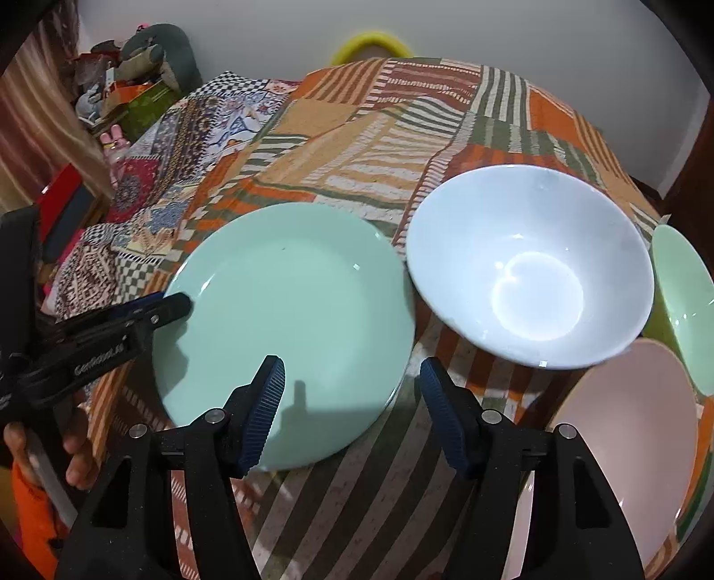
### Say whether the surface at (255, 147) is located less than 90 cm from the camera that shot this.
yes

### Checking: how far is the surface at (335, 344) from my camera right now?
The range from the camera to the surface at (335, 344) is 16 cm.

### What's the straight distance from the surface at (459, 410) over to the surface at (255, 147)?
Between the surface at (459, 410) and the surface at (255, 147), the distance is 46 cm.

